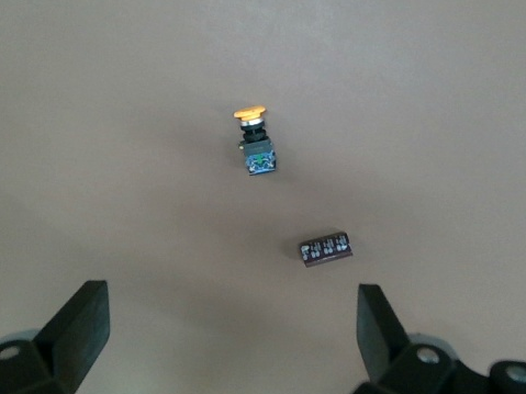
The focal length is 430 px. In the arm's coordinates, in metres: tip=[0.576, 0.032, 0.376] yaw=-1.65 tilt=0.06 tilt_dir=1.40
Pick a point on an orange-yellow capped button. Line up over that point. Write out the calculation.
Orange-yellow capped button: pixel (254, 139)
Where the gripper would land: (271, 156)
Offset right in the picture ≈ -0.022 m
Offset up in the picture ≈ 0.020 m
Picture right, in the arm's axes = (cos(yaw), sin(yaw)) = (cos(-1.65), sin(-1.65)) = (-0.079, -0.997)
Picture up, in the arm's axes = (-sin(yaw), cos(yaw)) = (0.997, -0.079)
Move = offset right × picture right + offset up × picture up = -0.022 × (-0.079, -0.997) + 0.020 × (0.997, -0.079) = (0.022, 0.020) m
New position = tip + move = (0.576, 0.032) + (0.022, 0.020) = (0.598, 0.052) m
Length of the move = √(0.022² + 0.020²) = 0.030 m
Lined up to begin with (within 0.02 m)? 0.030 ≥ 0.02, so no
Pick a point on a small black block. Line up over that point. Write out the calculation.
Small black block: pixel (326, 249)
Where the gripper would land: (271, 156)
Offset right in the picture ≈ 0.069 m
Offset up in the picture ≈ -0.120 m
Picture right, in the arm's axes = (cos(yaw), sin(yaw)) = (cos(-1.65), sin(-1.65)) = (-0.079, -0.997)
Picture up, in the arm's axes = (-sin(yaw), cos(yaw)) = (0.997, -0.079)
Move = offset right × picture right + offset up × picture up = 0.069 × (-0.079, -0.997) + (-0.120) × (0.997, -0.079) = (-0.125, -0.059) m
New position = tip + move = (0.576, 0.032) + (-0.125, -0.059) = (0.451, -0.027) m
Length of the move = √((-0.125)² + (-0.059)²) = 0.138 m
Lined up to begin with (within 0.02 m)? 0.138 ≥ 0.02, so no
